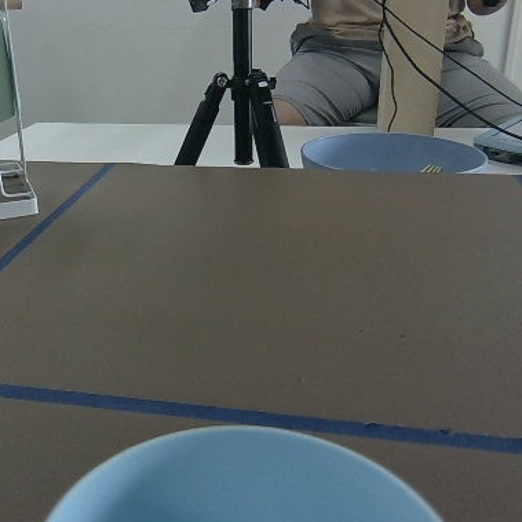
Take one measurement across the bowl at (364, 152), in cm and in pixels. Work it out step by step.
Real span ≈ 19.7 cm
Edges: (302, 150), (484, 153)
Apparent span = √((484 - 302)² + (153 - 150)²) = 182 px
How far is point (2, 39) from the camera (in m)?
0.543
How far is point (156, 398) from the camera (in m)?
0.300
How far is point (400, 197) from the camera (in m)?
0.552
